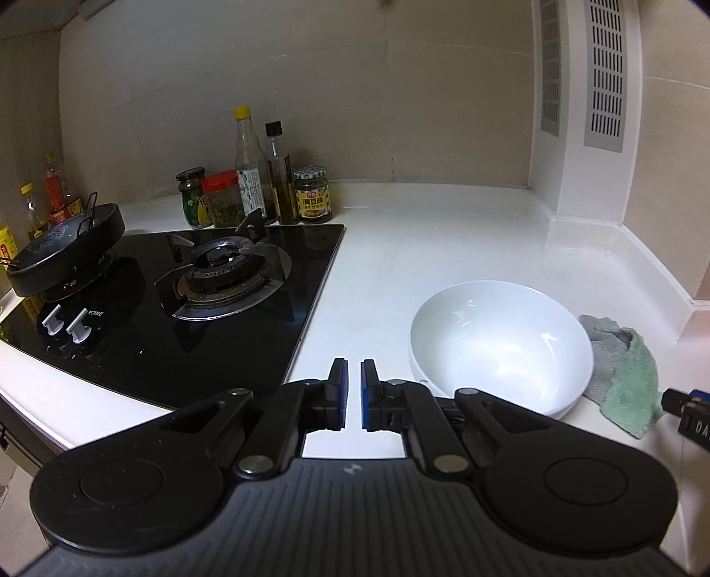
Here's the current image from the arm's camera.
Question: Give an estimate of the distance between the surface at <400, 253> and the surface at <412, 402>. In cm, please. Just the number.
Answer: 44.1

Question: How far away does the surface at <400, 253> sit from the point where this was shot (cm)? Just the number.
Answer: 51.6

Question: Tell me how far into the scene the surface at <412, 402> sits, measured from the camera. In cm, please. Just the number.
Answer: 8.7

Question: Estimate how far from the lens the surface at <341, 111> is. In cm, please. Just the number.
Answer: 57.3

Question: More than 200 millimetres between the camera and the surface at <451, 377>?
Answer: Yes.

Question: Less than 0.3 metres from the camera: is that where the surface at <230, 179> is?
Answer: No.

